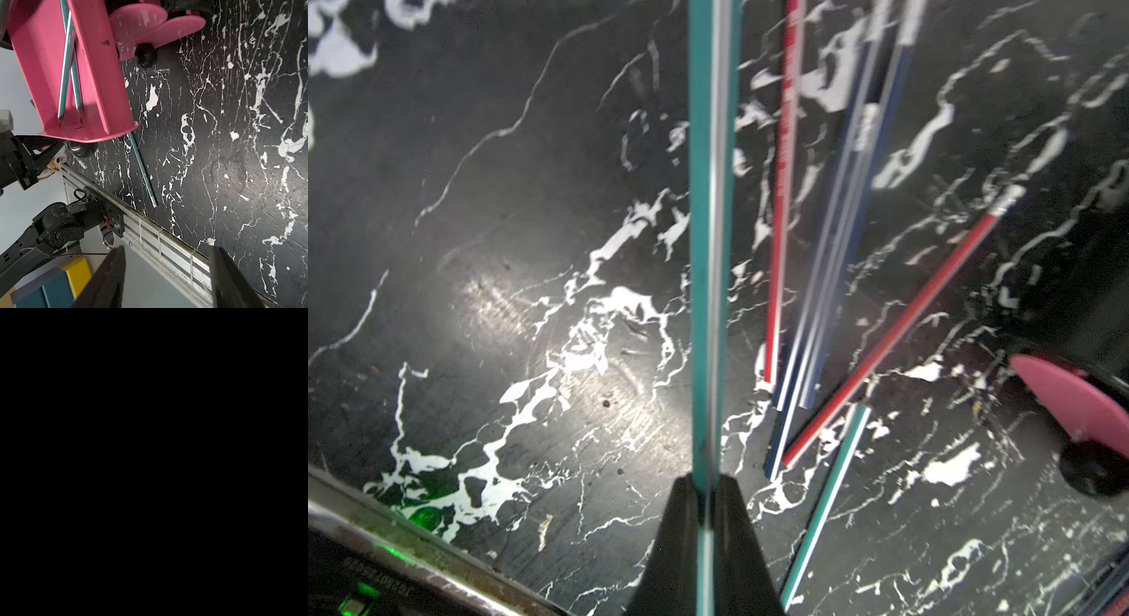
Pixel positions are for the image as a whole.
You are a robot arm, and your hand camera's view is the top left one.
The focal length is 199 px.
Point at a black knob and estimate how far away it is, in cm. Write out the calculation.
Position in the image: (145, 53)
Edge pixels: (135, 56), (157, 56)
Size in the image = 157 - 135 = 22 px
Actual size ≈ 2.9 cm
Depth = focal length · actual size / size in the image = 199 · 2.9 / 22 = 26.2 cm
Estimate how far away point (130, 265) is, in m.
0.504
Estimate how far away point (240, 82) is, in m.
0.218
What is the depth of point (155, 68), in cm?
30.7
